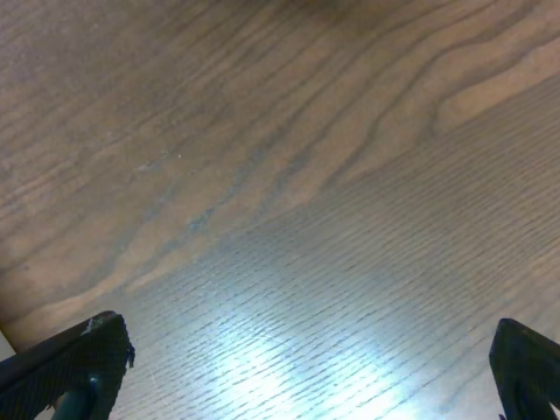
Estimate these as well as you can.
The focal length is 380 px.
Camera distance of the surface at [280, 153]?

23.5 cm.

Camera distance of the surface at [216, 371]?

26.0 cm.

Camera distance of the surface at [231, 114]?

23.2 cm.

